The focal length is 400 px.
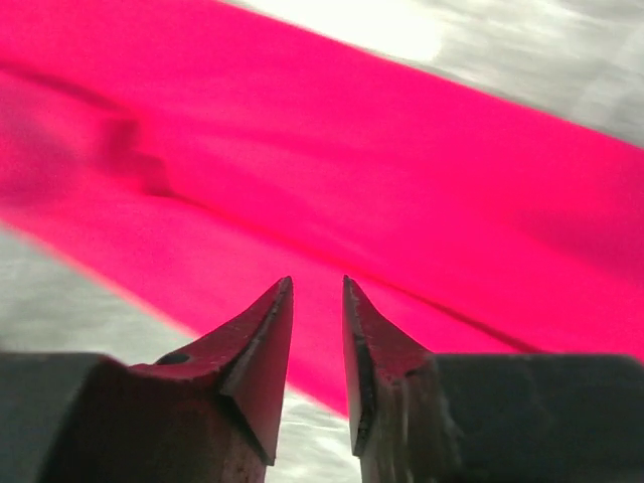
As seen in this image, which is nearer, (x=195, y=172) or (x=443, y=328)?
(x=443, y=328)

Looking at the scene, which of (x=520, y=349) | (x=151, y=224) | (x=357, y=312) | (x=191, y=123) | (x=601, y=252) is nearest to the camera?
(x=357, y=312)

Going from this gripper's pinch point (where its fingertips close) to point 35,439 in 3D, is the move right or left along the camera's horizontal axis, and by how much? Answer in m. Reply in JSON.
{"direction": "left", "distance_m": 0.017}

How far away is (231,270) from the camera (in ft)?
0.936

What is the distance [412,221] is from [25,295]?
410 mm

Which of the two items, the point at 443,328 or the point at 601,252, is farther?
the point at 443,328

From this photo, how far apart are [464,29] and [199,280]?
0.238 metres

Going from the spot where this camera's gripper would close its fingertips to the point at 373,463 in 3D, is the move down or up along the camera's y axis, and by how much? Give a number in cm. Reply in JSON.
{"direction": "down", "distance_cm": 2.2}

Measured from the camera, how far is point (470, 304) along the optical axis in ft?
0.751

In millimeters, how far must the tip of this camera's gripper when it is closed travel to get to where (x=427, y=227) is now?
97

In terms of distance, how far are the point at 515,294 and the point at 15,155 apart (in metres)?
0.394

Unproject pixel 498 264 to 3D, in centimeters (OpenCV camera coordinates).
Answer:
(9.2, 1.3, 21.4)

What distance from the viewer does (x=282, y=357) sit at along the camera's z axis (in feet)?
0.404

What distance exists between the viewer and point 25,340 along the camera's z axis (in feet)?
1.431

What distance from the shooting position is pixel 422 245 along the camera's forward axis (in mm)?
226

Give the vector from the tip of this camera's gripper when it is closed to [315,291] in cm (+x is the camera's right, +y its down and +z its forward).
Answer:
(-0.4, 1.6, 11.6)

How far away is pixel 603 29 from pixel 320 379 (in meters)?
0.261

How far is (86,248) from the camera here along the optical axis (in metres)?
0.336

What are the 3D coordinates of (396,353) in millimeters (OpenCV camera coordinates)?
(13, 23, 79)

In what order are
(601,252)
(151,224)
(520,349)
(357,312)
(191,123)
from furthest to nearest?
(151,224)
(191,123)
(520,349)
(601,252)
(357,312)

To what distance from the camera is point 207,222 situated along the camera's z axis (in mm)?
276

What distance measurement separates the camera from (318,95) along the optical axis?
0.705 ft

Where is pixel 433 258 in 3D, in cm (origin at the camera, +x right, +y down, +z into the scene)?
(5.9, 1.1, 22.7)

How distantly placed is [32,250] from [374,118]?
355 millimetres

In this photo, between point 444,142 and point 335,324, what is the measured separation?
13.8cm

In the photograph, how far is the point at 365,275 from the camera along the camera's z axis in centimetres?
24.7

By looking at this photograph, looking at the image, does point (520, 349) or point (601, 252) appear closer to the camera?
point (601, 252)
